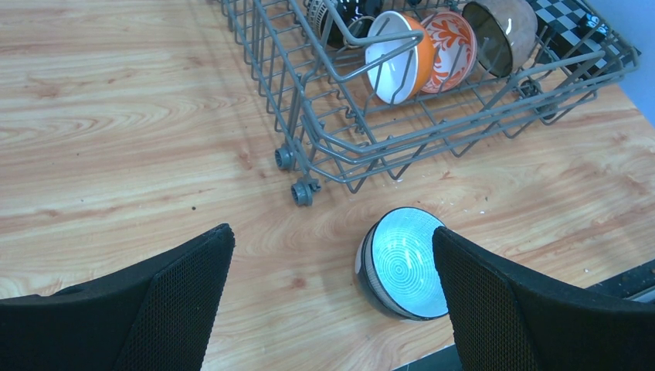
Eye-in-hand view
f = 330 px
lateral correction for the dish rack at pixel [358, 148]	right
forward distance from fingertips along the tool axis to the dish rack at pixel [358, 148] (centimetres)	12.4
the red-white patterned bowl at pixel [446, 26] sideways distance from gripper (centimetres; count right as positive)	+15.7
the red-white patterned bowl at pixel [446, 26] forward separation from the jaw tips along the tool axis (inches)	16.1
